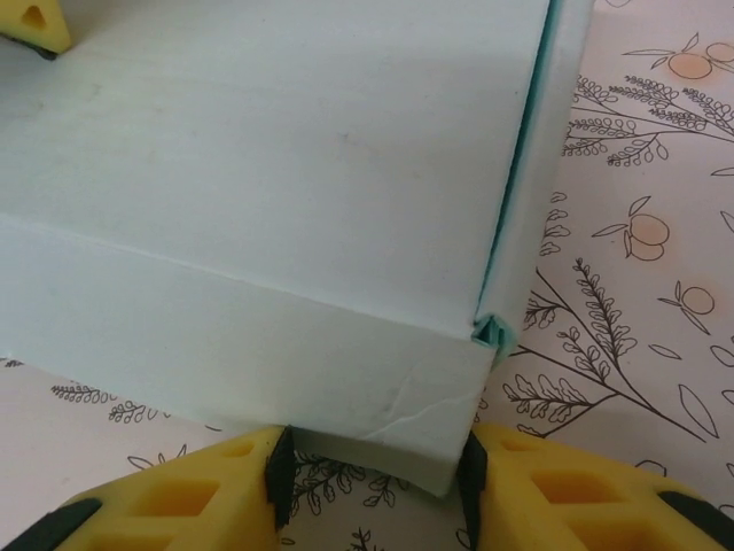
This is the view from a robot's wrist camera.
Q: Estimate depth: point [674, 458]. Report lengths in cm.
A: It's roughly 9.1 cm from the lens.
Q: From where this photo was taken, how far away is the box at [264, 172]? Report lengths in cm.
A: It's about 8.1 cm away.
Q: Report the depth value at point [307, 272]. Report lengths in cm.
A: 7.1 cm from the camera.
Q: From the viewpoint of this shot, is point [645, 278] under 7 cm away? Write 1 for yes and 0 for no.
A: 0
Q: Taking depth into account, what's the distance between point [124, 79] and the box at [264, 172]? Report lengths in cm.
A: Straight line: 4.2 cm.
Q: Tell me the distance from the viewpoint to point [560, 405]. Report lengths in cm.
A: Around 9.8 cm.
